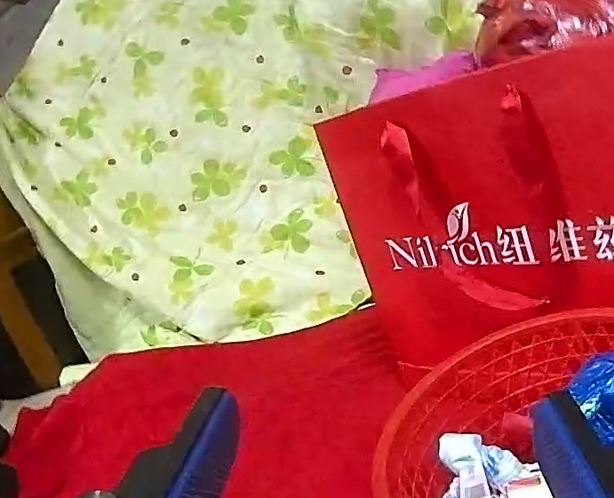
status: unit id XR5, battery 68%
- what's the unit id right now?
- the unit id is XR5.
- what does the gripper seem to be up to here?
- it's hard to say for sure, but it may be picking up or sorting items around the basket, and it isn't clearly holding anything yet.
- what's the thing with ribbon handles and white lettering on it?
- it's a paper shopping bag.
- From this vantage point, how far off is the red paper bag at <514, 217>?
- 43.5 centimetres.
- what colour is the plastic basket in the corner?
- the basket is red.
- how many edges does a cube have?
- twelve edges
